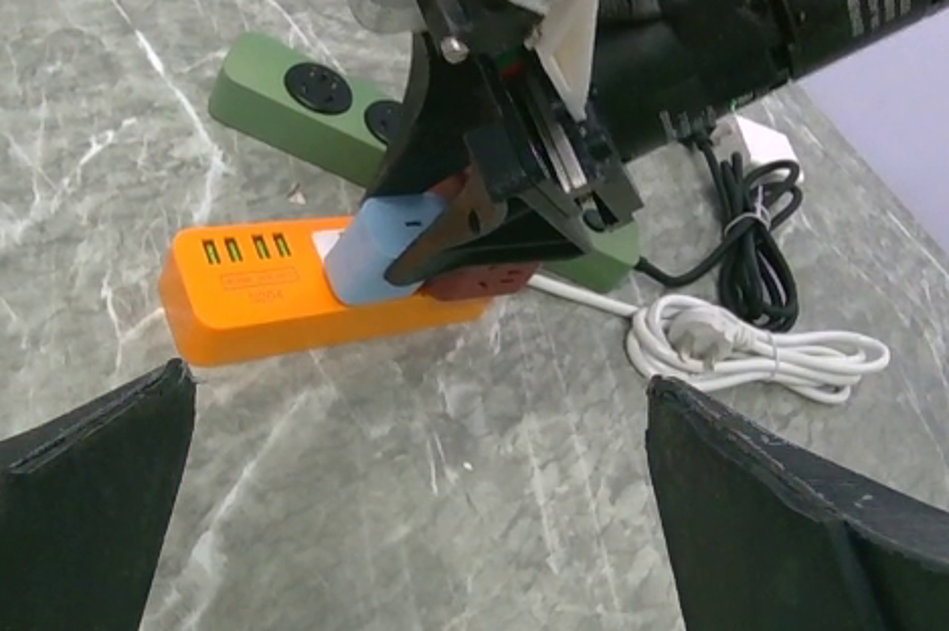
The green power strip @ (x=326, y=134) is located 282 millimetres from the end effector's fingertips.
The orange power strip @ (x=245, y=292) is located 186 millimetres from the end effector's fingertips.
